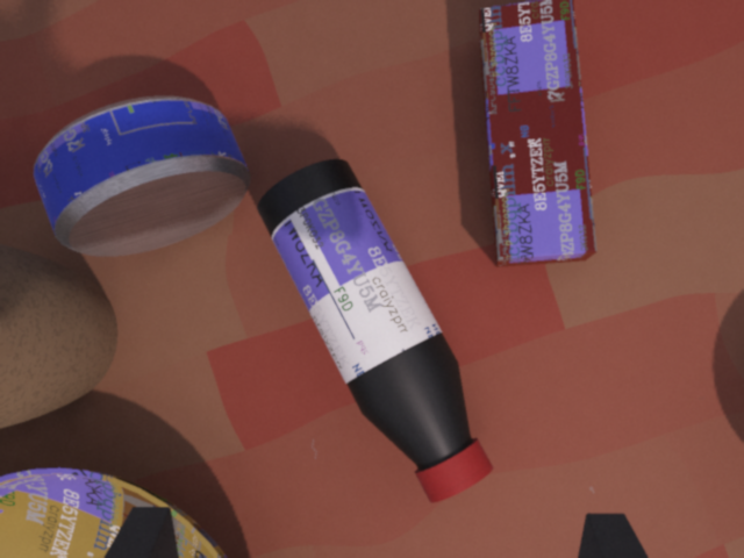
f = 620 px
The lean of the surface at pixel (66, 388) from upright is 6°.
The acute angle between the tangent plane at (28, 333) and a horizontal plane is 89°.
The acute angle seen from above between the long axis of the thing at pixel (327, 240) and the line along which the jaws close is 61°.
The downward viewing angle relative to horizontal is 79°.
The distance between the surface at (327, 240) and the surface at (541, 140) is 0.098 meters.
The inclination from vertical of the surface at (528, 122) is 90°.
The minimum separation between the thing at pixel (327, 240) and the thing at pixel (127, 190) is 0.012 meters.
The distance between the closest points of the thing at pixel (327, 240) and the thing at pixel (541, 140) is 0.035 meters.
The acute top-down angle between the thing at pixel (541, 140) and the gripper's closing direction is 86°.
